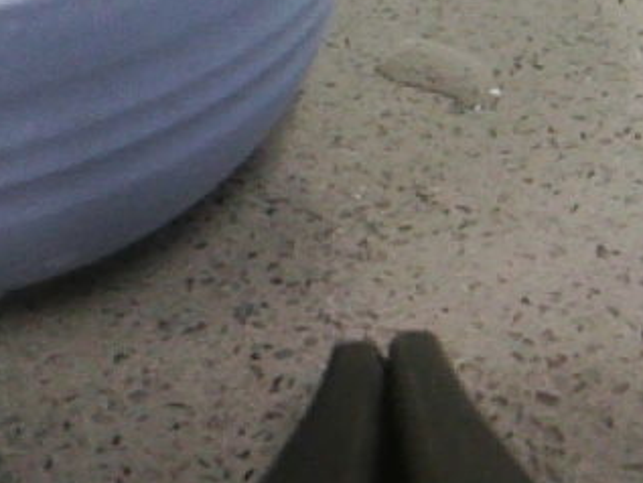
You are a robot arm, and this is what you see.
> Tell me if point 130,80 is beyond 300 millimetres from the camera. (Y/N)
N
> closest to cam between point 347,94 and point 522,479?
point 522,479
> Could you check if point 299,175 is closer to the camera than 90 millimetres? (Y/N)
N
> Who's closer to the camera, point 550,128 or point 35,92?
point 35,92
